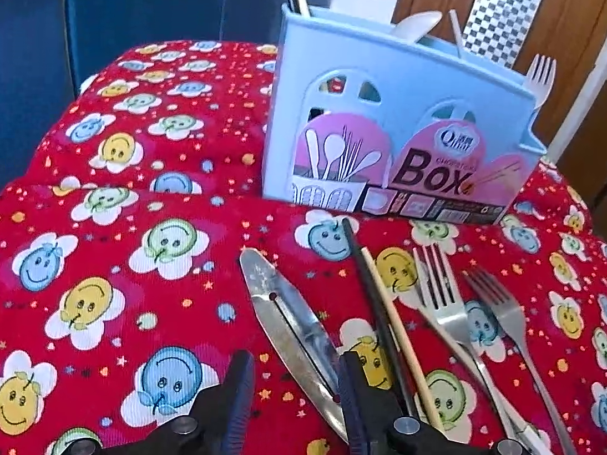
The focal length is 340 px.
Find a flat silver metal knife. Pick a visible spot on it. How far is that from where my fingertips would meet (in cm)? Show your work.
Where the fingertips would meet: at (298, 361), depth ≈ 13.1 cm
Flat silver metal knife: at (293, 330), depth ≈ 14.8 cm
Ahead = object depth - fingertip depth = 14.8 - 13.1 = 1.7 cm
Right of the fingertips ≈ -0.2 cm
Down from the fingertips ≈ -0.9 cm
Distance = √(ahead² + right² + down²) = √(1.7² + (-0.2)² + (-0.9)²) = 1.9 cm
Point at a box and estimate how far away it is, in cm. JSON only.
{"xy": [401, 136], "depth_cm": 16.5}
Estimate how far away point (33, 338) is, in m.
0.121
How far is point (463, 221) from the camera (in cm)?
22.7
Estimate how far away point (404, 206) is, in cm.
20.7
